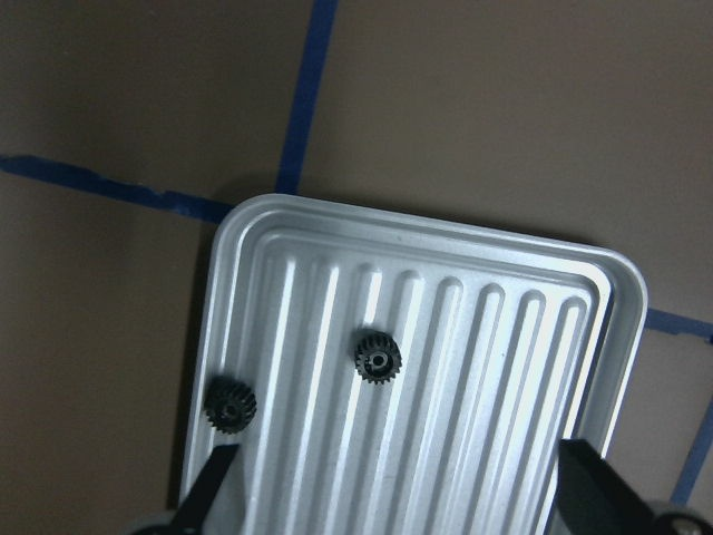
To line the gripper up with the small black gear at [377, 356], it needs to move 4 millimetres to the left.
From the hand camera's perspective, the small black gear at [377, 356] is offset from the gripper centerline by 8 millimetres up.
